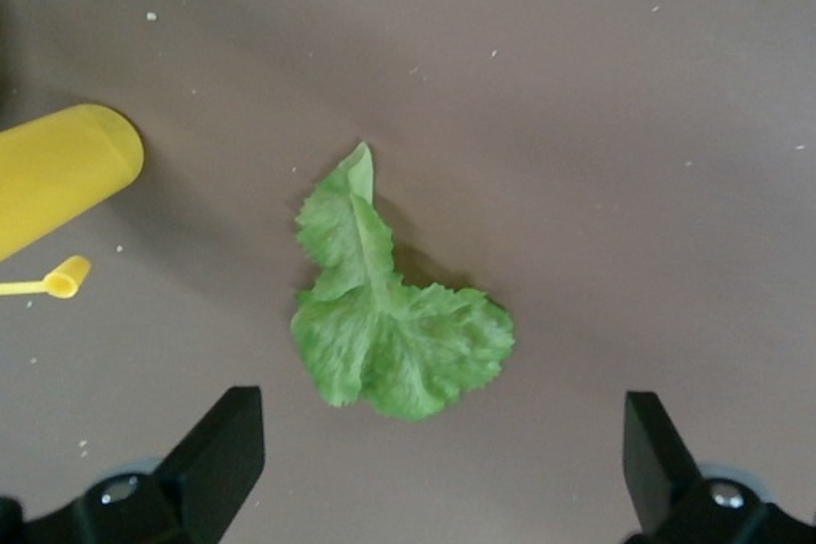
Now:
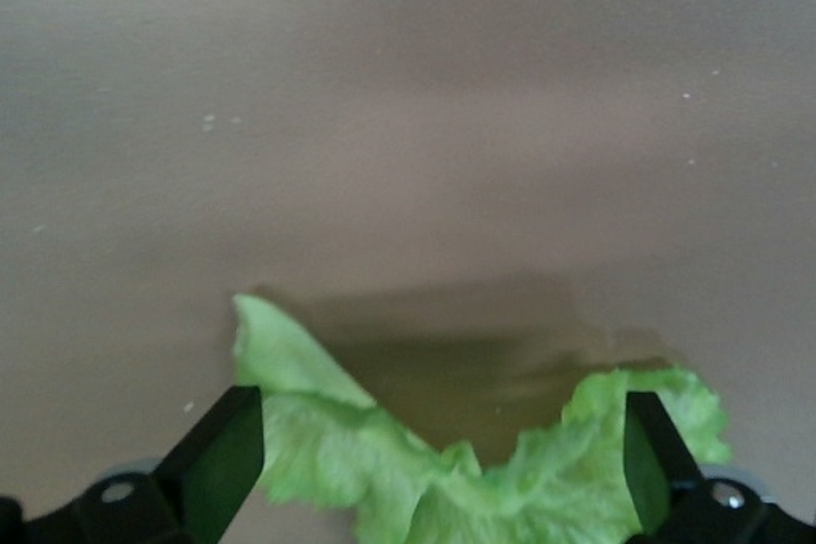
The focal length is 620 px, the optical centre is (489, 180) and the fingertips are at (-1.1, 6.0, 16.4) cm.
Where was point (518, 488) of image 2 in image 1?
[411, 306]
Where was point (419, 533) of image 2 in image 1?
[338, 303]
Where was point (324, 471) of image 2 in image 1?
[328, 242]
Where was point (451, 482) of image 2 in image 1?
[379, 287]
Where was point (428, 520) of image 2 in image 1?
[347, 300]
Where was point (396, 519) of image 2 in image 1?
[340, 287]
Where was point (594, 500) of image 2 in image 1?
[427, 346]
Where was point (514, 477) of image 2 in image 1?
[416, 299]
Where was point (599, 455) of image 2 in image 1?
[445, 328]
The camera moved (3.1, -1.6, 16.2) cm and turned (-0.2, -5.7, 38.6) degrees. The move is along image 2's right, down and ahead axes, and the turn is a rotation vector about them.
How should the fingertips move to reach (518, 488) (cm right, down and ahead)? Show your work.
Same point in image 1: (411, 306)
Lens distortion: small
Without the rotation = (411, 306) rotated by (0.2, 5.7, -38.6) degrees = (563, 305)
Parallax in y = 305 - 488 = -183 px
Pixels from centre = 305 - 180 = 125 px
Depth = (focal length * move down - pixels from centre * move ahead) / parallax = (620 * (-1.6) - 125 * 16.2) / (-183) = (-992 - 2025) / (-183) = -3017 / (-183) = 16.5 cm
Right of the camera ~ 0.8 cm
Down from the camera ~ 8.4 cm
Offset = (right, down, depth) - fingertips = (0.8, 8.4, 16.5) - (-1.1, 6.0, 16.4) = (1.9, 2.4, 0.1) cm
If I closed now, would that point be between the fingertips? no
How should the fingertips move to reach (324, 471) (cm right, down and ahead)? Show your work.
Same point in image 1: (328, 242)
Lens distortion: small
Without the rotation = (328, 242) rotated by (0.2, 5.7, -38.6) degrees = (459, 305)
Parallax in y = 305 - 471 = -166 px
Pixels from centre = 305 - 180 = 125 px
Depth = (focal length * move down - pixels from centre * move ahead) / parallax = (620 * (-1.6) - 125 * 16.2) / (-166) = (-992 - 2025) / (-166) = -3017 / (-166) = 18.2 cm
Right of the camera = (x - centre x) * depth / focal length = (324 - 489) * 18.2 / 620 = -4.8 cm
Down from the camera = (y - centre y) * depth / focal length = (471 - 180) * 18.2 / 620 = 8.5 cm
Offset = (right, down, depth) - fingertips = (-4.8, 8.5, 18.2) - (-1.1, 6.0, 16.4) = (-3.7, 2.5, 1.8) cm
If I closed now, would that point be between the fingertips? no
